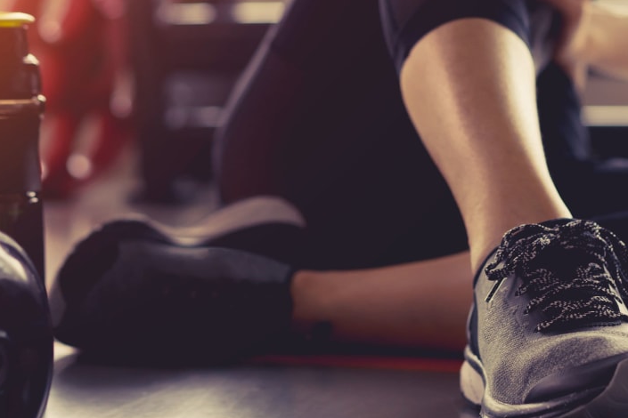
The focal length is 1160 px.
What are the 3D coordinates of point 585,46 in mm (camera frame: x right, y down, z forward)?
(284, -171, 1233)

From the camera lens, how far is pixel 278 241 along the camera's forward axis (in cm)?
116

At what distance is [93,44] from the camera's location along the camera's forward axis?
2.75 metres

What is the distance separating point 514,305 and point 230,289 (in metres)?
0.35

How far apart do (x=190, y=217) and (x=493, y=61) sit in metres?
1.62

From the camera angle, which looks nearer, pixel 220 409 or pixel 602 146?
pixel 220 409

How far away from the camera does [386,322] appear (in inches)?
44.7

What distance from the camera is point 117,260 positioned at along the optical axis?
108 cm

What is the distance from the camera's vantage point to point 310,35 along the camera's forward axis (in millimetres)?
1166

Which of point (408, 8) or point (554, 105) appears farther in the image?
point (554, 105)

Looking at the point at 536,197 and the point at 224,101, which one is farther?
the point at 224,101

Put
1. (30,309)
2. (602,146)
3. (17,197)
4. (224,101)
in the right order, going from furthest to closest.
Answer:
1. (224,101)
2. (602,146)
3. (17,197)
4. (30,309)

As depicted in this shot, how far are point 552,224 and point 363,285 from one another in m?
0.35

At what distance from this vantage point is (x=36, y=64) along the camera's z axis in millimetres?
996

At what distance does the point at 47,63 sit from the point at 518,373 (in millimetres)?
2076

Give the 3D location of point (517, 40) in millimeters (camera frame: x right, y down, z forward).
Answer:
(155, -130, 897)

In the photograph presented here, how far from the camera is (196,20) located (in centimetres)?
261

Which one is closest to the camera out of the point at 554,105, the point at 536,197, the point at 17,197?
the point at 536,197

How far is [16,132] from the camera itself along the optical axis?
98 centimetres

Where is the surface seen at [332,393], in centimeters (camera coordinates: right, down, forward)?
(1, 16, 100)

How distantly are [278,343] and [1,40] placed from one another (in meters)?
0.40

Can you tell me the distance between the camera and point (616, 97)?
338 centimetres

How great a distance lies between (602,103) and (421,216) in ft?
7.63
